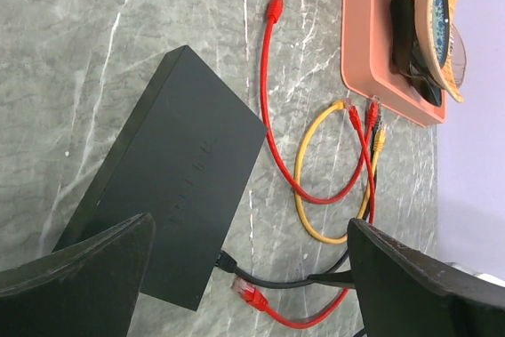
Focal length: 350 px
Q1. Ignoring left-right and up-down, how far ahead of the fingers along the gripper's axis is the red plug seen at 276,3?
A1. 26.1 centimetres

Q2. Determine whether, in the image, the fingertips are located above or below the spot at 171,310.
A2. above

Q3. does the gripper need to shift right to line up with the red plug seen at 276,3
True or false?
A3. true

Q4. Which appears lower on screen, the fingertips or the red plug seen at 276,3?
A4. the fingertips

